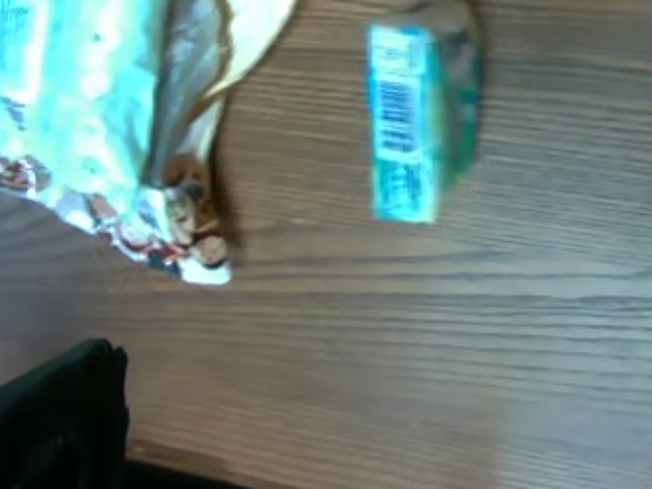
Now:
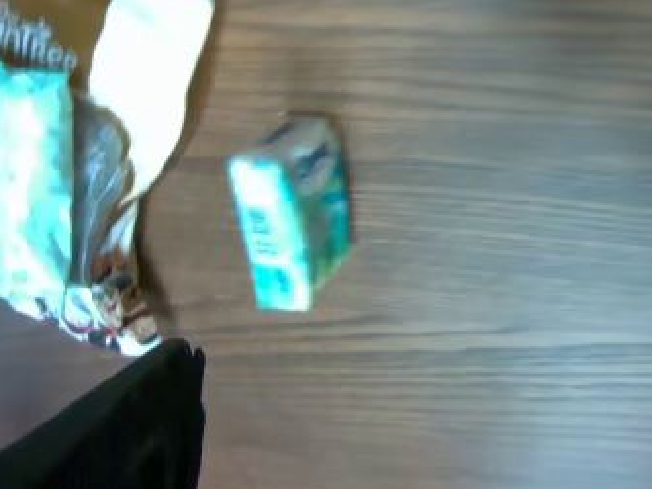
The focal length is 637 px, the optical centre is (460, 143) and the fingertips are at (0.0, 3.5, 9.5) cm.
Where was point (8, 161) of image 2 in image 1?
[94, 18]
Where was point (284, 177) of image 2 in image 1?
[434, 49]
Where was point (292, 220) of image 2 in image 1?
[433, 107]
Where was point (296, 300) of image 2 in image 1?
[422, 209]
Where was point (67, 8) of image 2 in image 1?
out of view
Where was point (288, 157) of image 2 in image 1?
[438, 29]
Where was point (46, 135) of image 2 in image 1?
out of view
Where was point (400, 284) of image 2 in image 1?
[523, 214]
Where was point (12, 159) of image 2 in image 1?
[99, 16]
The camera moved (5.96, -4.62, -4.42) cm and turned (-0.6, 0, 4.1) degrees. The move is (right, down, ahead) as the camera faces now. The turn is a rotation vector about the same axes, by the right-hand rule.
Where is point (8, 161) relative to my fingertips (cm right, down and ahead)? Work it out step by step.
Same point in image 1: (94, 18)
Lens distortion: small
Corrected for the turn = (94, 18) rotated by (0.6, 0, -4.1) degrees = (85, 38)
Parallax in y = 38 - 161 = -123 px
Pixels from centre = 38 - 143 = -105 px
Depth = (focal length × move down - pixels from centre × move ahead) / parallax = (637 × (-4.62) - (-105) × (-4.42)) / (-123) = (-2942.94 - 464.1) / (-123) = -3407.04 / (-123) = 27.7 cm
Right of the camera ≈ -19.9 cm
Down from the camera ≈ 0.8 cm
From the fingertips = (right, down, depth) - fingertips = (-19.9, 0.8, 27.7) - (0.0, 3.5, 9.5) = (-19.9, -2.7, 18.2) cm
Between the fingers? no
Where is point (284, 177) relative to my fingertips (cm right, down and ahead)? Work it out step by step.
Same point in image 1: (434, 49)
Lens distortion: small
Corrected for the turn = (434, 49) rotated by (0.6, 0, -4.1) degrees = (427, 44)
Parallax in x = 427 - 284 = 143 px
Pixels from centre = 427 - 460 = -33 px
Depth = (focal length × move right - pixels from centre × move ahead) / parallax = (637 × 5.96 - (-33) × (-4.42)) / 143 = (3796.52 - 145.86) / 143 = 3650.66 / 143 = 25.5 cm
Right of the camera = (x - centre x) × depth / focal length = (284 - 460) × 25.5 / 637 = -7.0 cm
Down from the camera = (y - centre y) × depth / focal length = (177 - 143) × 25.5 / 637 = 1.4 cm
From the fingertips = (right, down, depth) - fingertips = (-7.0, 1.4, 25.5) - (0.0, 3.5, 9.5) = (-7.0, -2.1, 16.0) cm
Between the fingers? no
